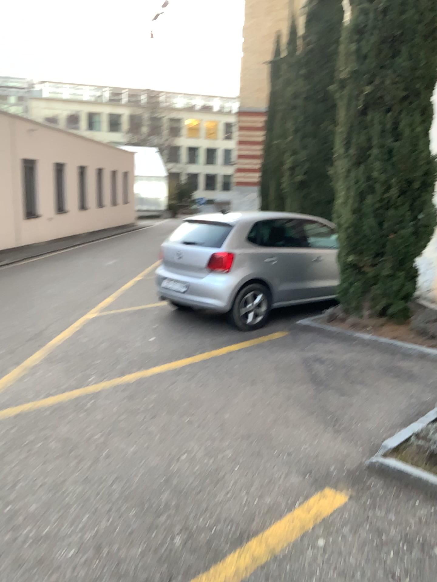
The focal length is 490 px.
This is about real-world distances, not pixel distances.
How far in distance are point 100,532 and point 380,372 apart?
10.6 ft

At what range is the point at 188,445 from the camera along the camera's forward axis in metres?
3.21

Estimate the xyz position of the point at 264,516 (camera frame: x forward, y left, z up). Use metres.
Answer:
(2.46, -0.23, -1.17)

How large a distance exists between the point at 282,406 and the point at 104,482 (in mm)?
1604

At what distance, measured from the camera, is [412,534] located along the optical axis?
2.39m

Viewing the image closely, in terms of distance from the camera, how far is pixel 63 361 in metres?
4.88

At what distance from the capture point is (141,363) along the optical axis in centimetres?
489

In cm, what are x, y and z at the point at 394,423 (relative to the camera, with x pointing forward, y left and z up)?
(358, -129, -102)

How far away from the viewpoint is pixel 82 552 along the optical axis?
221 centimetres

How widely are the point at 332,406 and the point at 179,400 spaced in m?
1.22

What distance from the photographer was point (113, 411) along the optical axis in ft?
12.2

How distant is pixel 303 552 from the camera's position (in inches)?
88.7

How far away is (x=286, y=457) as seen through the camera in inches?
121

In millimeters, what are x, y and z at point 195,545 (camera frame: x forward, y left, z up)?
(2254, 101, -1210)

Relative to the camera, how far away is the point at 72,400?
393cm

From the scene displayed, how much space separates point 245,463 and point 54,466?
45.5 inches

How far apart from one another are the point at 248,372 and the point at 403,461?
1.95 metres
